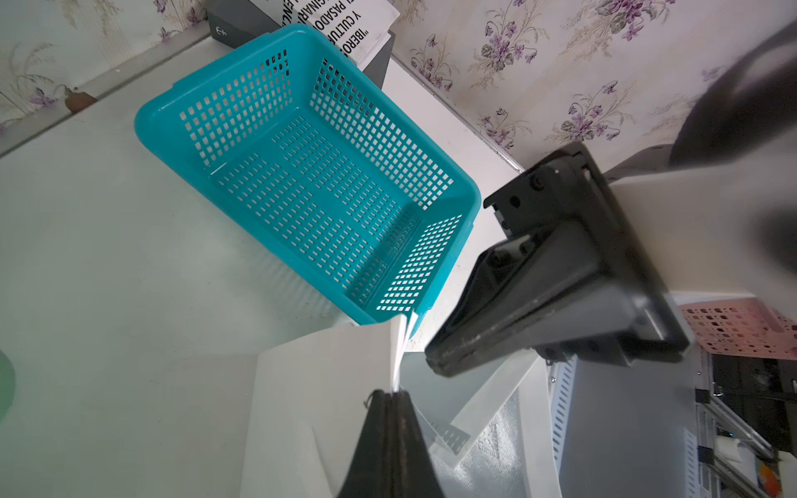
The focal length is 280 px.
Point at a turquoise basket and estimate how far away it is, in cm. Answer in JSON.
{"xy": [278, 130], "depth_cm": 43.4}
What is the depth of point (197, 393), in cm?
30.8
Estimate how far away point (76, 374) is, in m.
0.28
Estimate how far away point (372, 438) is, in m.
0.07
